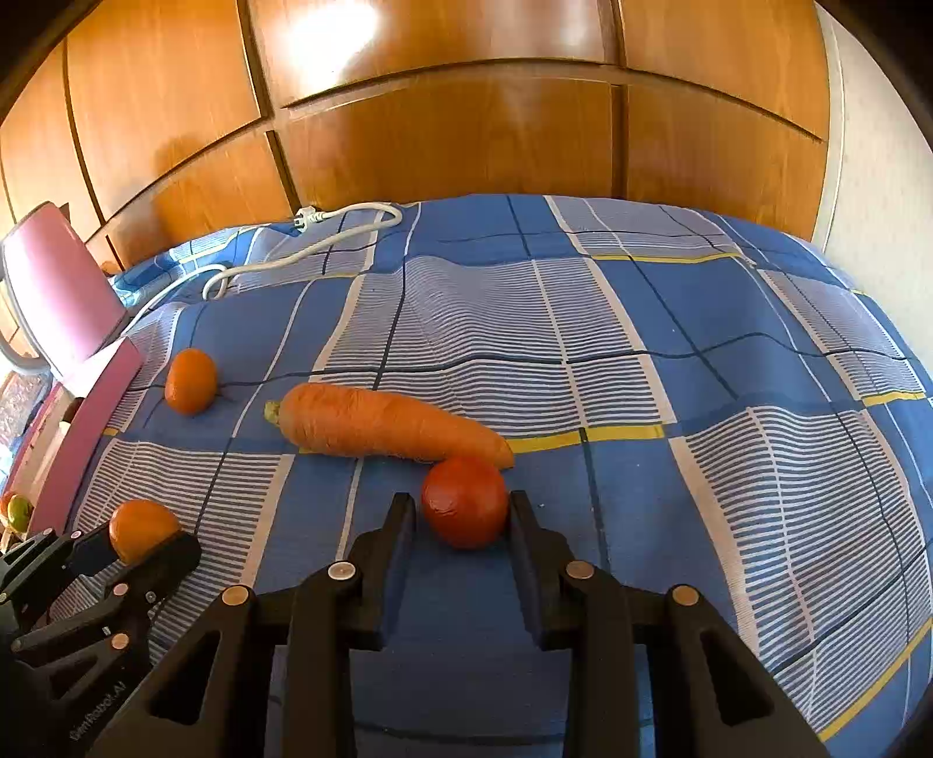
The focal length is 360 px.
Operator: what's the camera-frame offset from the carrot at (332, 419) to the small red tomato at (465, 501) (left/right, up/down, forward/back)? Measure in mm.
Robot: 50 right; 23 down; 25 back
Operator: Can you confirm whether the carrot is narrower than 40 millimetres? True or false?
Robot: true
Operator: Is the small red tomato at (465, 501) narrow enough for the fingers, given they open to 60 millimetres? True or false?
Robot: true
